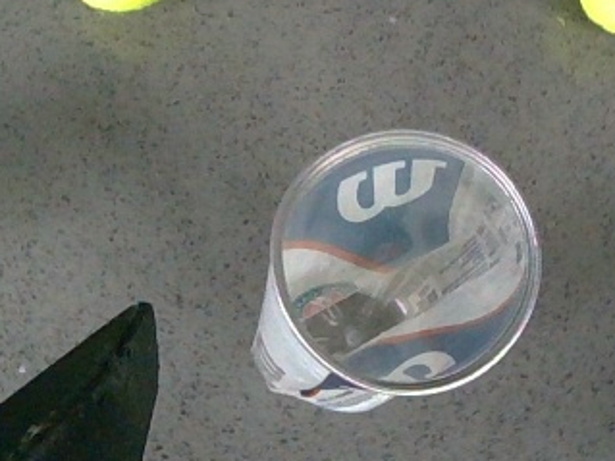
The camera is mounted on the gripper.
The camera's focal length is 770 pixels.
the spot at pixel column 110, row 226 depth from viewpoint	41.9 cm
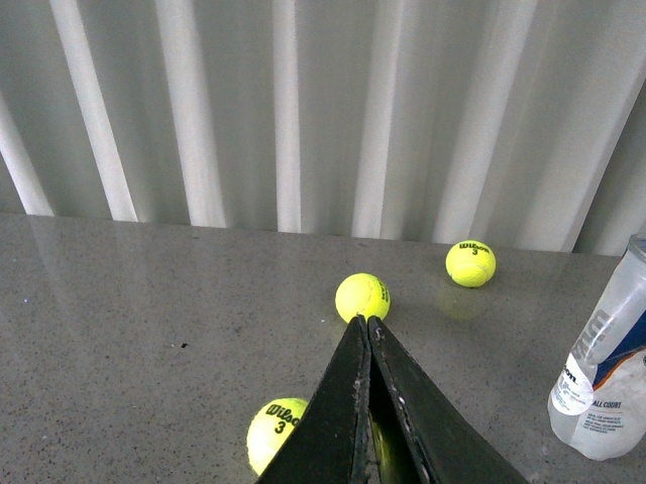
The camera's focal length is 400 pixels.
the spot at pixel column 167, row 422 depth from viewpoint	37.9 cm
